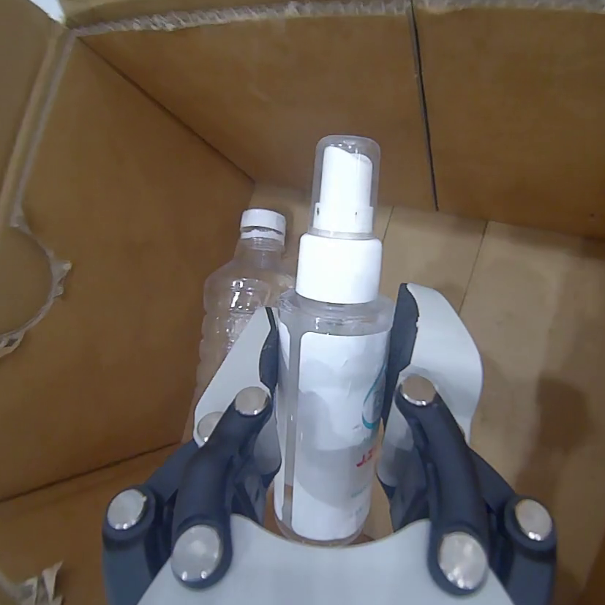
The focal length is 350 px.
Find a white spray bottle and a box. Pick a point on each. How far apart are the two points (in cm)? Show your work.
White spray bottle: at (336, 320), depth ≈ 10.3 cm
Box: at (596, 132), depth ≈ 11.0 cm
Difference across the image ≈ 10.8 cm
Depth difference = 11.0 - 10.3 = 0.7 cm
Distance = sqrt(difference across the image^2 + depth difference^2) = sqrt(10.8^2 + 0.7^2) = 10.8 cm
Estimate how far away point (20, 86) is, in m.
0.131
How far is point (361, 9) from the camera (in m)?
0.094
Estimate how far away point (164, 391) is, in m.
0.245
